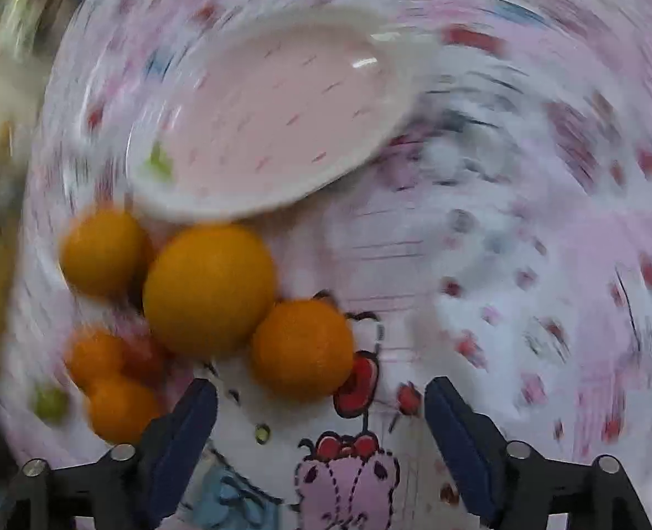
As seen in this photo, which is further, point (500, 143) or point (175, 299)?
point (500, 143)

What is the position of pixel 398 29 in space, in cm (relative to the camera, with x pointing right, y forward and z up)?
(4.7, 18.3, 15.6)

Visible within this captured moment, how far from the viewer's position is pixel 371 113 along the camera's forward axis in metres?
0.185

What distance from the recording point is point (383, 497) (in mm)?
111

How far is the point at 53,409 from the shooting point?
0.519 feet

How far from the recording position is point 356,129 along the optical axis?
0.609 feet

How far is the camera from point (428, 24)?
0.192 metres

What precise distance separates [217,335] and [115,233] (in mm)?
102

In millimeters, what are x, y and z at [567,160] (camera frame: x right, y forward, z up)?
(132, 147, 60)

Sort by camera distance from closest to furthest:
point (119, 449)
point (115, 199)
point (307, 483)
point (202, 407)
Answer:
point (119, 449) → point (202, 407) → point (307, 483) → point (115, 199)

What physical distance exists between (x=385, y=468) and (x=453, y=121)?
16.9 cm

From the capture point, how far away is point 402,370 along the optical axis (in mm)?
130

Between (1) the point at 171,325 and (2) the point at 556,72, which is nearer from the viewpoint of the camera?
(1) the point at 171,325

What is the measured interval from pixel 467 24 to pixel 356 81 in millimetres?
96

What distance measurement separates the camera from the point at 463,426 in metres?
0.079

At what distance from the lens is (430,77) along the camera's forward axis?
174 mm

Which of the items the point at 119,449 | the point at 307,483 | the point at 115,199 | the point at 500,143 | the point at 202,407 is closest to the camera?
the point at 119,449

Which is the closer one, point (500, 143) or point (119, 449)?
point (119, 449)

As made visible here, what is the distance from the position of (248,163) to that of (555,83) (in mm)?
199

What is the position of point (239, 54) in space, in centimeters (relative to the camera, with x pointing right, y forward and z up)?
(-6.9, 23.4, 17.3)

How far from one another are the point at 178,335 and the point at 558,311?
15.8cm

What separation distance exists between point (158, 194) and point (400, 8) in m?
0.225

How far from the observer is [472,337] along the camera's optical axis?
0.399ft
